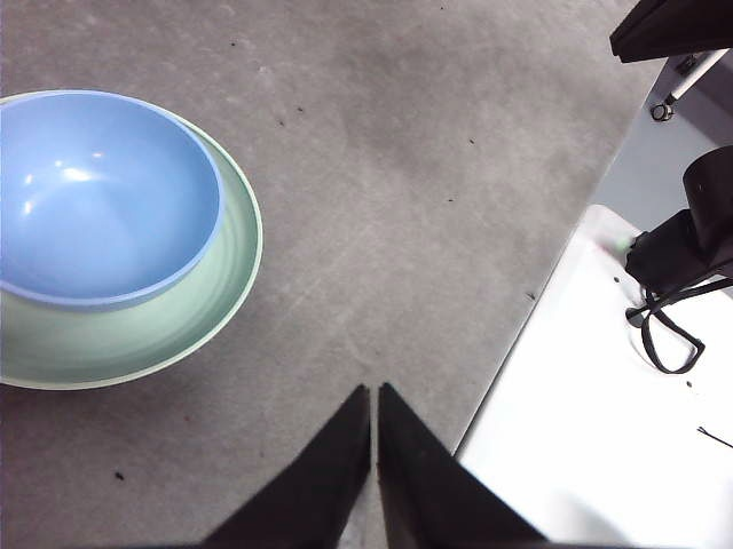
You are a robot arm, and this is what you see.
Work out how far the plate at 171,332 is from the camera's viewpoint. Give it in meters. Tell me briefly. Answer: 0.283 m or so.
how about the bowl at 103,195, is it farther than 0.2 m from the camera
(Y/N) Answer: Y
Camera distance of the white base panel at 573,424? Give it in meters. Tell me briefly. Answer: 0.388 m from the camera.
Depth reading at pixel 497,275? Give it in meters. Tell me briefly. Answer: Close to 0.431 m.
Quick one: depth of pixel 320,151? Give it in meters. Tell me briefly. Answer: 0.421 m.
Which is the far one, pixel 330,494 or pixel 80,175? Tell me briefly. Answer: Probably pixel 80,175.
